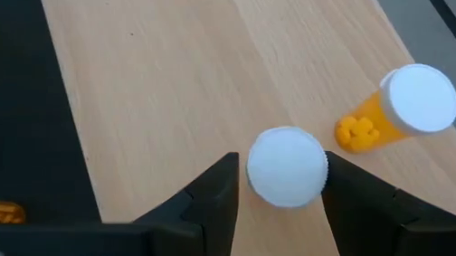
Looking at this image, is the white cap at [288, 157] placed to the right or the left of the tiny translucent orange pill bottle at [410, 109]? left
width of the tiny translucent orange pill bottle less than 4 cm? yes
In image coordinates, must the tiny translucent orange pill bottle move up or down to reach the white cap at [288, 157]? down
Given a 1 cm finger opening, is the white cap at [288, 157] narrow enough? no
